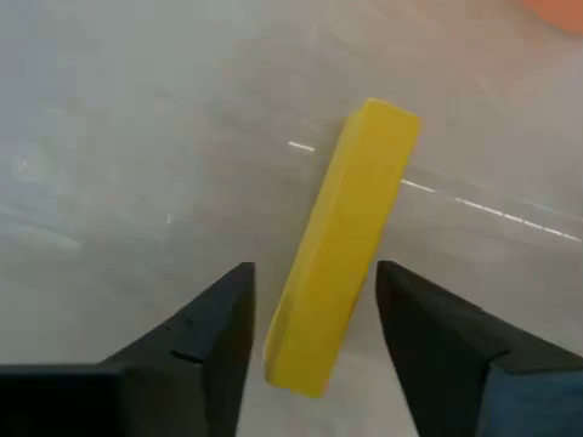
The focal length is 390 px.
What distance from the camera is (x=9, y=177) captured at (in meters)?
0.12

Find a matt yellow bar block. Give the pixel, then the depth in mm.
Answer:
(341, 243), 98 mm

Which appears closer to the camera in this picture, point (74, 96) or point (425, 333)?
point (425, 333)

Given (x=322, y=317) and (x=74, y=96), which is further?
(x=74, y=96)

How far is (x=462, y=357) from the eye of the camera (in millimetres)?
68

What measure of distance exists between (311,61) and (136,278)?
0.295 ft

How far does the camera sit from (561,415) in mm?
47

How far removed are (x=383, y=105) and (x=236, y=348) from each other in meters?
0.07

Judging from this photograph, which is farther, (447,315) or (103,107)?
(103,107)

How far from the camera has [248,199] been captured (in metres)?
0.13

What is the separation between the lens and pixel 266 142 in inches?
5.03

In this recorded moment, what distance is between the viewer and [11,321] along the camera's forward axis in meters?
0.12

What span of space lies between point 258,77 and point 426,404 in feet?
0.34

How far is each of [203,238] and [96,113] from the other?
52 millimetres

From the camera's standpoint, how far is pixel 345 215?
0.319 ft

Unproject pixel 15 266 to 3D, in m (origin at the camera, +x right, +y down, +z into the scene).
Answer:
(-0.088, 0.015, 0.124)

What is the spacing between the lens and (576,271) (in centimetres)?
13.6

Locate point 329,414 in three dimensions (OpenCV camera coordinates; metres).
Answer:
(0.013, 0.066, 0.132)
